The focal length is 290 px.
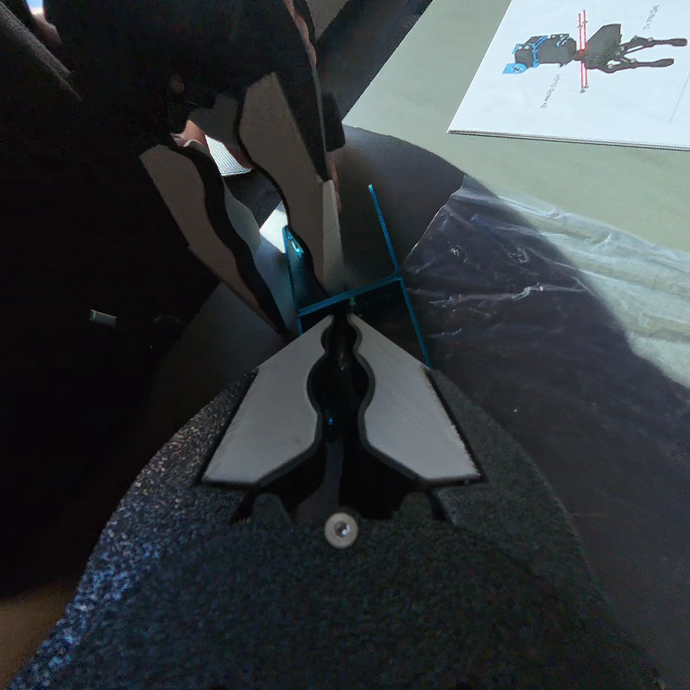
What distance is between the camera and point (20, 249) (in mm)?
143

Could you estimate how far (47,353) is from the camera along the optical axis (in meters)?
0.165

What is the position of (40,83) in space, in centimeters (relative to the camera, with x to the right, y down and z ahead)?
(-14.0, -12.0, 13.3)

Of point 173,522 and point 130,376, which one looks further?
point 130,376

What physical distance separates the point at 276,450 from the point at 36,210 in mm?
179

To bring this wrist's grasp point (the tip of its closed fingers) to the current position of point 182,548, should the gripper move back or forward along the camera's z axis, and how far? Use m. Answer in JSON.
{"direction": "back", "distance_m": 0.103}

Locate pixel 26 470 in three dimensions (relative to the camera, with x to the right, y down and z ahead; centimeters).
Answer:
(-19.5, 7.7, 17.7)

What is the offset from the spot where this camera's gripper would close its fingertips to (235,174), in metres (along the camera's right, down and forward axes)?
(-0.082, -0.115, 0.069)

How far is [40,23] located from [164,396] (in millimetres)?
245

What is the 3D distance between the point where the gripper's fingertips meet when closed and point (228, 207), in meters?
0.089

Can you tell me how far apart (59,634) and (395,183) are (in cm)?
21.2

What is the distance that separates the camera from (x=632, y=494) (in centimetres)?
10.8

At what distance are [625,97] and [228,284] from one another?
0.224 metres

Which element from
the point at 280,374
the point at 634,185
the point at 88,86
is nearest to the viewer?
the point at 280,374

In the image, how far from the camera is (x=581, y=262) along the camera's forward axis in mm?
134

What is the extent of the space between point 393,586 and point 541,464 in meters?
0.106

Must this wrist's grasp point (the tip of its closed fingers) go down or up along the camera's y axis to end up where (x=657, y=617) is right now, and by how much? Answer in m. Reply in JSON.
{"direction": "down", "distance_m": 0.108}

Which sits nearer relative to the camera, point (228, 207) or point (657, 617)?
point (657, 617)

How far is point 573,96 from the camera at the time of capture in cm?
15.5

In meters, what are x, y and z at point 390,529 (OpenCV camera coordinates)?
(0.008, 0.033, 0.051)

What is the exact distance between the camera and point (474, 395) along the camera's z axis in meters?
0.135

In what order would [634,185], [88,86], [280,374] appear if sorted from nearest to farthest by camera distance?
[280,374] < [88,86] < [634,185]

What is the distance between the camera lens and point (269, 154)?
121mm

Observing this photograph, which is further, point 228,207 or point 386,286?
point 228,207

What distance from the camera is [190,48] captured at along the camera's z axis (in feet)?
0.344

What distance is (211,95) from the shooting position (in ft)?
0.391

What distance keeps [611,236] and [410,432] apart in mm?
140
